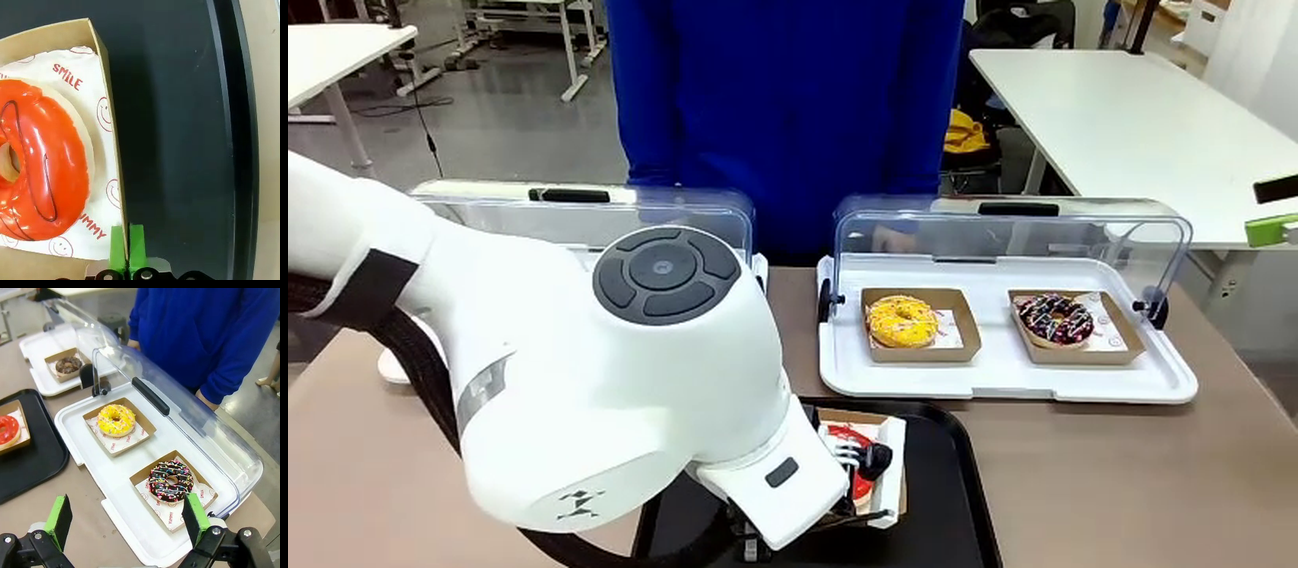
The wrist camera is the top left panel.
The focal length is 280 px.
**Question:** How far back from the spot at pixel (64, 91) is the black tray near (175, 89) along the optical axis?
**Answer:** 4.2 centimeters

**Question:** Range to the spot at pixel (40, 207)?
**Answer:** 12.2 centimeters

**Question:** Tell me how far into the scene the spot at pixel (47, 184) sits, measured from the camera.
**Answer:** 11.8 centimeters

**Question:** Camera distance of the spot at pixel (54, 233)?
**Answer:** 12.9 centimeters

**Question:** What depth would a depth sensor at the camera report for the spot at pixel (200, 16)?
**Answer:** 16.4 centimeters

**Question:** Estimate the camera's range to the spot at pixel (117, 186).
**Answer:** 13.6 centimeters

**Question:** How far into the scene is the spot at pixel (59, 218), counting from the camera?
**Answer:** 12.5 centimeters

